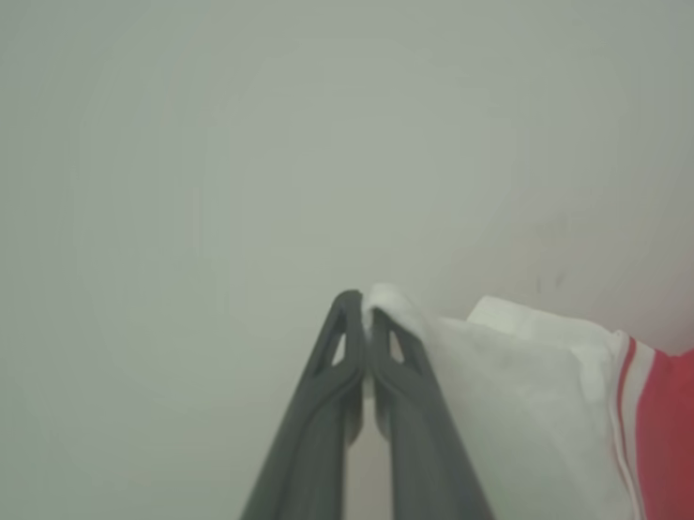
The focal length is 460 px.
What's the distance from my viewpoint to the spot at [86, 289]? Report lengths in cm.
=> 26.2 cm
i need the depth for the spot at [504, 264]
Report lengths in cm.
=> 24.9 cm
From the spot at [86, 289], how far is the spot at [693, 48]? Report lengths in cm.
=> 35.4 cm
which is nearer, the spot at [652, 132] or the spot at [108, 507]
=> The spot at [652, 132]
